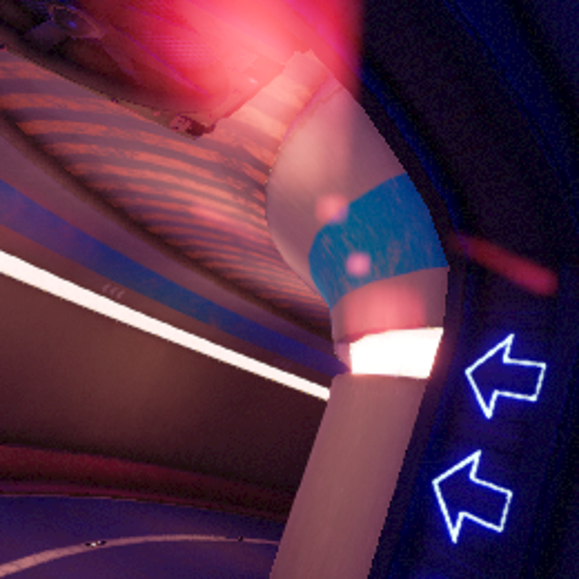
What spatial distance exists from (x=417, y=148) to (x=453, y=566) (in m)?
4.90

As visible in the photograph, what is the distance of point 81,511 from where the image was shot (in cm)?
3055

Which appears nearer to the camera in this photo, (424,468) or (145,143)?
(424,468)

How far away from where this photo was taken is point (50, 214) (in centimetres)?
2737

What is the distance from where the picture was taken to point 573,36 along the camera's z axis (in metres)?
6.45

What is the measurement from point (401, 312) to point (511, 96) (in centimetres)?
572

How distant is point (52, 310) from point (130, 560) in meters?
11.3

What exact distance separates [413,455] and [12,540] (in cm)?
1888

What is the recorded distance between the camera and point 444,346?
9176 mm

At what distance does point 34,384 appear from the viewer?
105 feet

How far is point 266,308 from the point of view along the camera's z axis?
131ft

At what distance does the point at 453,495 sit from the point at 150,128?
13312mm

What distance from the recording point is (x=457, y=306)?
358 inches

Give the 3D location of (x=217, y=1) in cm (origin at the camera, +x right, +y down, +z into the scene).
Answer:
(-88, -368, 889)

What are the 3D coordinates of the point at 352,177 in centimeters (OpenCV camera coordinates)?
(111, -193, 1186)

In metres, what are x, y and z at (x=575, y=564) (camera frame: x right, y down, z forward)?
(2.63, 2.48, 6.47)

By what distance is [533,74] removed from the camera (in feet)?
22.5

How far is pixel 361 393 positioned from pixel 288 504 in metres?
35.2

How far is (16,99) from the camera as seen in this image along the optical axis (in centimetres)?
1927
